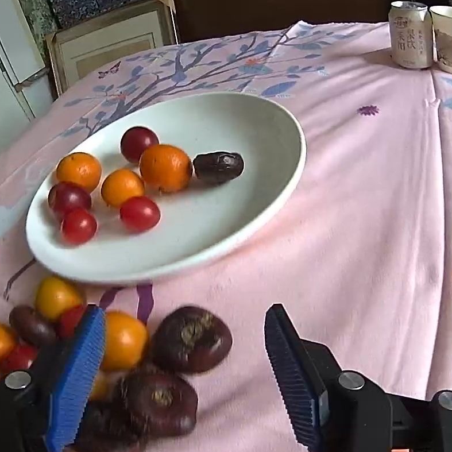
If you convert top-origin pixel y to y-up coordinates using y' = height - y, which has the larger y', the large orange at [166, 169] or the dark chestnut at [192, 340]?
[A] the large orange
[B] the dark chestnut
[A]

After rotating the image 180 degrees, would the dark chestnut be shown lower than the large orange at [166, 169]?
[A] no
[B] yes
[A]

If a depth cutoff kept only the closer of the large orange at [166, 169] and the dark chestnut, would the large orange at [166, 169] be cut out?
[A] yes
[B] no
[A]

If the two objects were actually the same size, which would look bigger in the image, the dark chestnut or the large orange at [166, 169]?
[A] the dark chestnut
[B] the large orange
[A]

